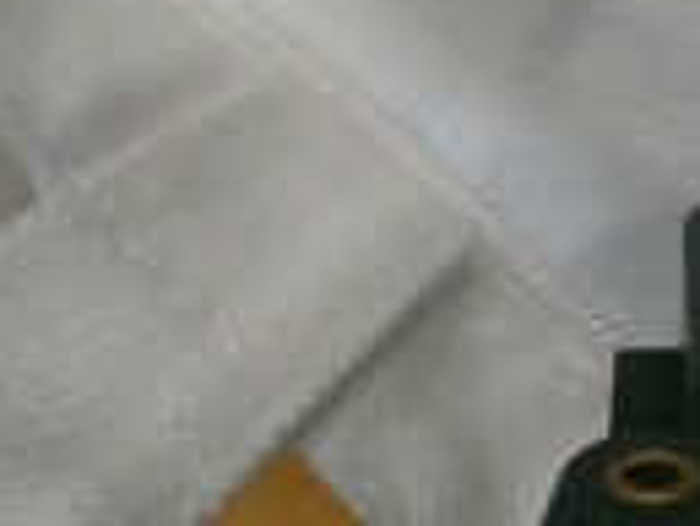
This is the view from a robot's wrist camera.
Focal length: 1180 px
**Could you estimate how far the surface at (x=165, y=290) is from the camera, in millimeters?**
105 mm

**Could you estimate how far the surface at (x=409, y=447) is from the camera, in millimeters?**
107 mm

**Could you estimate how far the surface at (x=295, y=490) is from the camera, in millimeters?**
120 mm

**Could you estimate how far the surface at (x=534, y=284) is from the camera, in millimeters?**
105 mm

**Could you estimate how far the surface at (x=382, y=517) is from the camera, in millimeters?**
106 mm

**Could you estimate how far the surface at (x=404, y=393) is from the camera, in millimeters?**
108 mm

